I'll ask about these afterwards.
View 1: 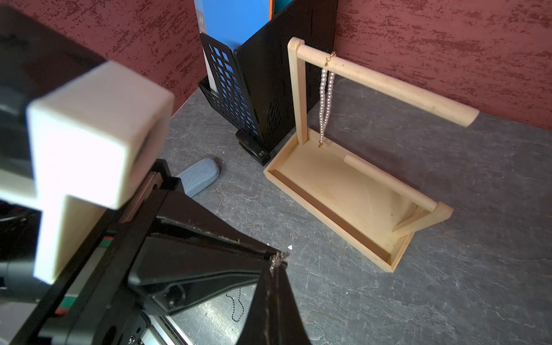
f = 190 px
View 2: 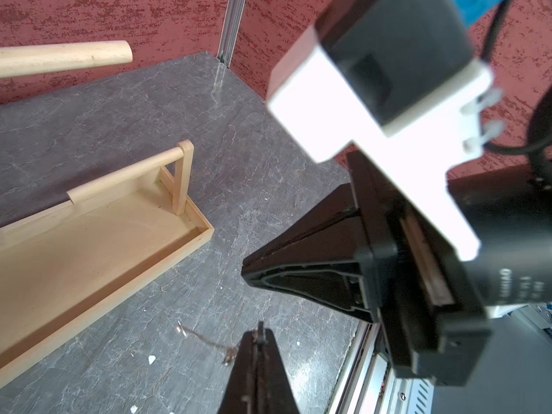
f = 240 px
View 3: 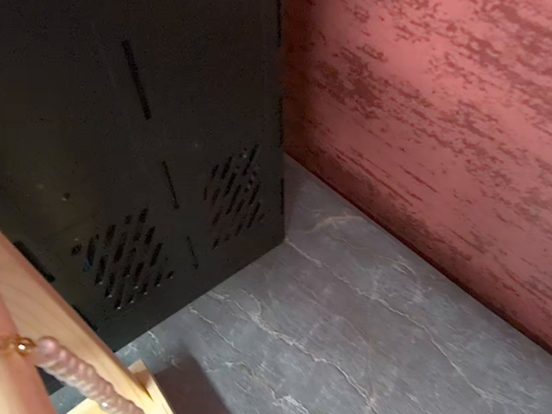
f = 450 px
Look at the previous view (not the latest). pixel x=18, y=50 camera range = 0.17 metres
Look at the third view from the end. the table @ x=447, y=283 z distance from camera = 0.34 metres
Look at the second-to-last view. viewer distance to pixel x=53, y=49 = 0.18 metres
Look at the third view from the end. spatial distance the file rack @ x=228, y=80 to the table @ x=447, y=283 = 0.52 metres
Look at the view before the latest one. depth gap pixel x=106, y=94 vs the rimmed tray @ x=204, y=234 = 0.11 metres
